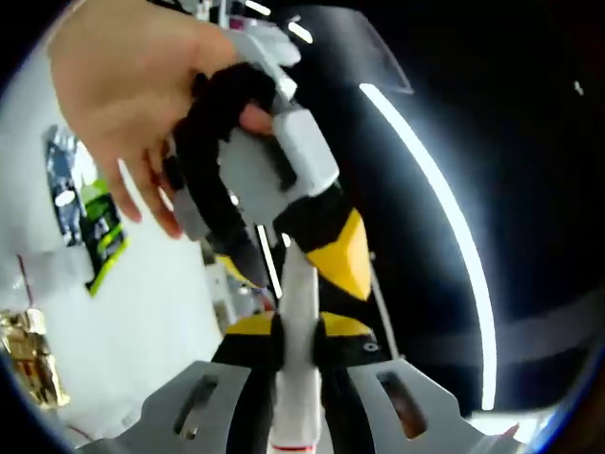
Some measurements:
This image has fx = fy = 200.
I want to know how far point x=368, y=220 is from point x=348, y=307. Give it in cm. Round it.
156cm
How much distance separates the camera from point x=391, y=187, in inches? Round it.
95in
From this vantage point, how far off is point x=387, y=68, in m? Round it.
0.58m
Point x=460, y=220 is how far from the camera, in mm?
1307mm
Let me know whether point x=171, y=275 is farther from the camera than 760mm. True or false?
false
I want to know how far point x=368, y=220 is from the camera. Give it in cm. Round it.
282cm
